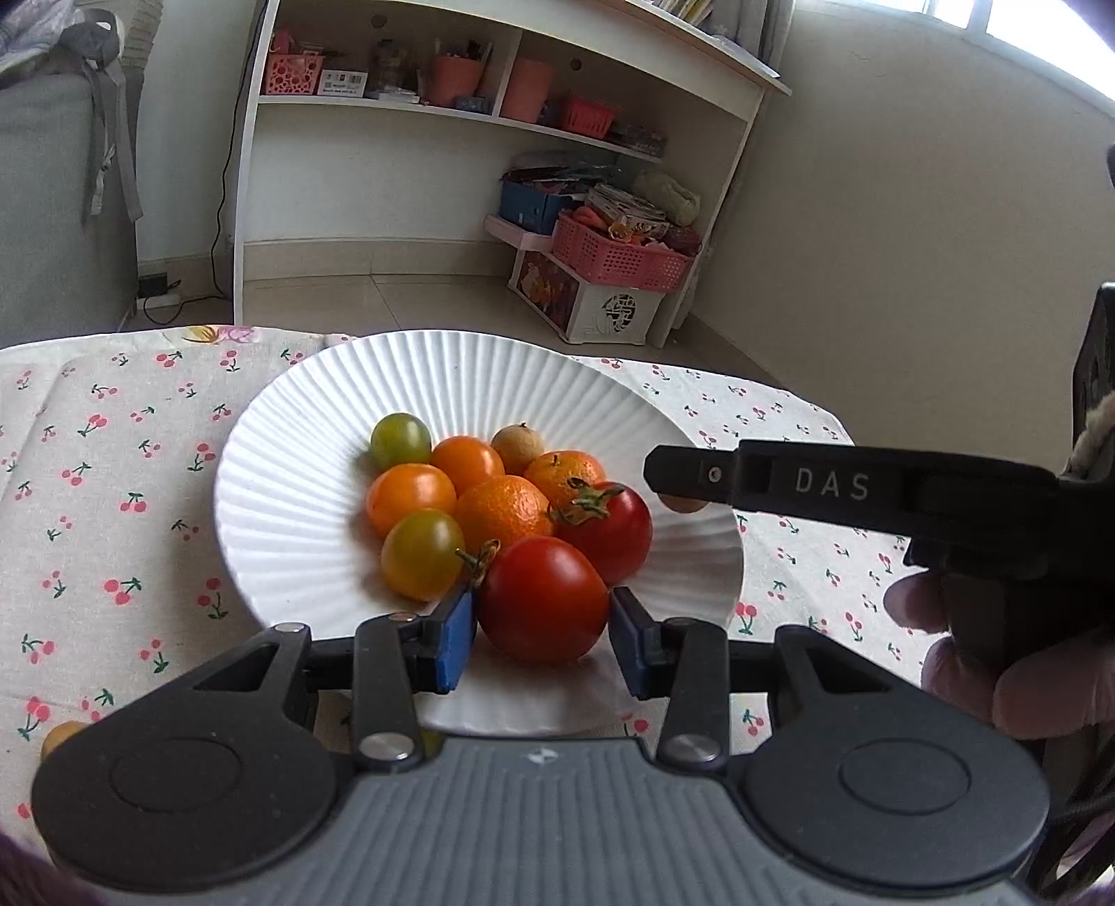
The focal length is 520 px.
1. Does the tan round fruit near x=520, y=444 fall short of being as far from the camera as the red tomato near x=543, y=599?
a: yes
b: no
b
2. Ranking the objects by how close they appear to the image's bottom edge, closest first, does the tan round fruit near x=520, y=444 rank above the red tomato near x=543, y=599?
a: no
b: yes
a
